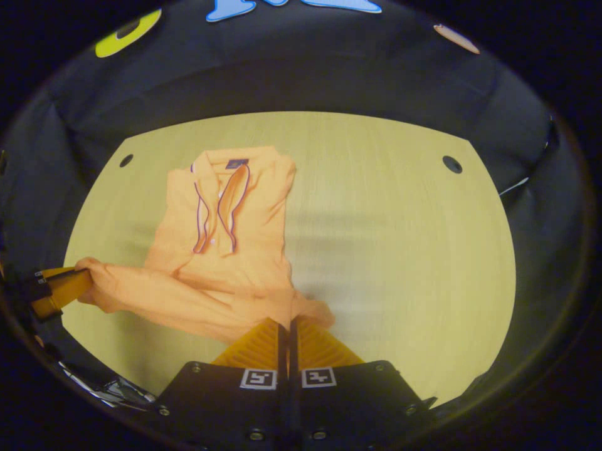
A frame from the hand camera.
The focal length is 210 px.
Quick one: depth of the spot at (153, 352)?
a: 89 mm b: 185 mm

b

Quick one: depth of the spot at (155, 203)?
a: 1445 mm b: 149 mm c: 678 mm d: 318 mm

d

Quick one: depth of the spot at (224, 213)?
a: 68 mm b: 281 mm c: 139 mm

b

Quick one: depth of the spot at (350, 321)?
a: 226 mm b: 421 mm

a

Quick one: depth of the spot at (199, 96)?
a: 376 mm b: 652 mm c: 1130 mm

a

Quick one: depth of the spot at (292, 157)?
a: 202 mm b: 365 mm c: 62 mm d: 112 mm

b

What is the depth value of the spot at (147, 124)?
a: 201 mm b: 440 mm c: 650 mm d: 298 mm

b

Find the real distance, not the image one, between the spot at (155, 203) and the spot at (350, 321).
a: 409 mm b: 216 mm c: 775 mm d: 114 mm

a

